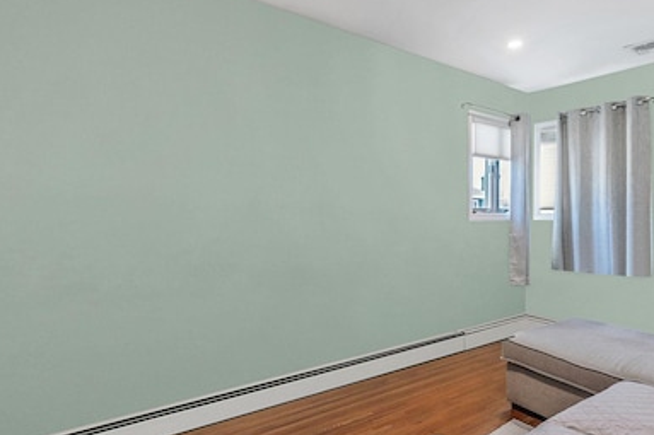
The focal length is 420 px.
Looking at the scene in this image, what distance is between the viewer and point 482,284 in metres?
4.05

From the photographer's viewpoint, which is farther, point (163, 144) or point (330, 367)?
point (330, 367)

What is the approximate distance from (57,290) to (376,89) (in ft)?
7.97

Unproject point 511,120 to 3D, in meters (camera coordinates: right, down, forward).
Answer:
(1.96, -1.03, 4.21)

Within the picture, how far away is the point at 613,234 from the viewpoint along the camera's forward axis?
11.9 feet

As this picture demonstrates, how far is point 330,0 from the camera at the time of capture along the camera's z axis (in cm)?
266

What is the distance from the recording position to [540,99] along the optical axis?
4328 millimetres

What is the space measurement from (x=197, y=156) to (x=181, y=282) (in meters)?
0.74

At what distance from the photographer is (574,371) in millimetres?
2239

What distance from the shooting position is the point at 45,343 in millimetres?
2209

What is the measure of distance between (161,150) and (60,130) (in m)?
0.47

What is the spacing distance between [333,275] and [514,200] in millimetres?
2299

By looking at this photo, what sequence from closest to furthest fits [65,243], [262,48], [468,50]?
[65,243] → [262,48] → [468,50]

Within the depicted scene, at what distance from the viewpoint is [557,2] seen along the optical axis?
2511 millimetres

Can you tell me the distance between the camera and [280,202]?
2858 mm

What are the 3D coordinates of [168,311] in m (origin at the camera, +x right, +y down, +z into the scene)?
(-0.87, 0.52, 2.50)

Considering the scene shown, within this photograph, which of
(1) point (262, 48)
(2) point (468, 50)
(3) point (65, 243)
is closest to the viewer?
(3) point (65, 243)

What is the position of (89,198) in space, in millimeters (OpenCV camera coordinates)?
(-1196, -106, 2294)

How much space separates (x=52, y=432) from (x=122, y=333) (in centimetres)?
51

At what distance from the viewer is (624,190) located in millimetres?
3554

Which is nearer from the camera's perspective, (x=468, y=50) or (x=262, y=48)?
(x=262, y=48)

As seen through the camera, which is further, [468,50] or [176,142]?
[468,50]

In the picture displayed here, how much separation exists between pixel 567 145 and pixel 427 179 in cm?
162
